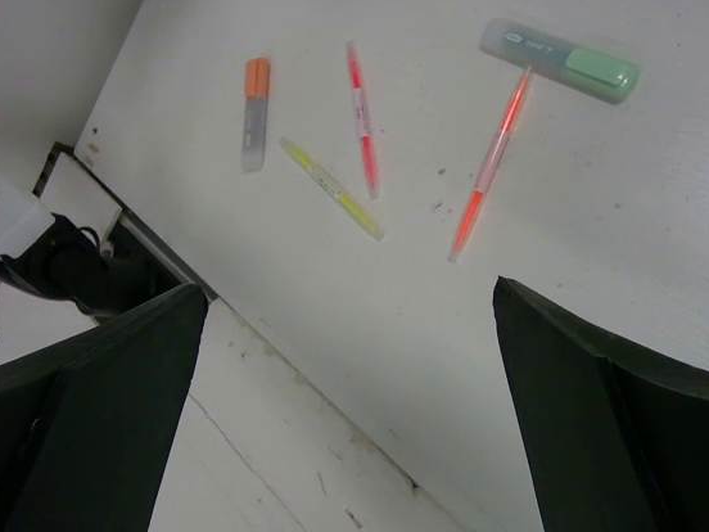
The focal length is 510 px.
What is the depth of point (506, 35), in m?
0.380
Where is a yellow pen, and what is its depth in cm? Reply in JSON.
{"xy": [316, 171], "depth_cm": 46.2}
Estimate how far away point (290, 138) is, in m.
0.490
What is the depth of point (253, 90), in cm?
51.0
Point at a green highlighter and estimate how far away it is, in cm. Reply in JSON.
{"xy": [599, 75], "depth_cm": 33.4}
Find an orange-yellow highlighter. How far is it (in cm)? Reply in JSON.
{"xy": [501, 139], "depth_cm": 37.2}
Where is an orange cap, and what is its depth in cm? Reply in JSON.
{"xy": [256, 81], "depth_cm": 51.1}
